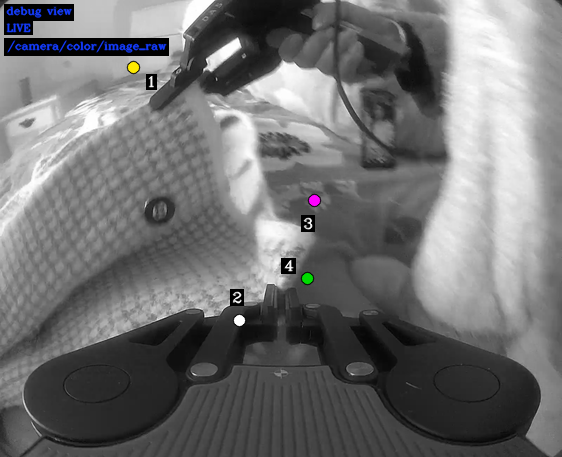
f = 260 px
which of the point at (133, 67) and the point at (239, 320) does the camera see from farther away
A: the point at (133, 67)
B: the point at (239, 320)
A

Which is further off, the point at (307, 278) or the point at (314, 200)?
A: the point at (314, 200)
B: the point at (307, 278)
A

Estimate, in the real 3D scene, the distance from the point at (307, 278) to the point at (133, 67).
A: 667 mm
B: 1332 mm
B

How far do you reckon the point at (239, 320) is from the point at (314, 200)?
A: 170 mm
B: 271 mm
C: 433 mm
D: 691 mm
B

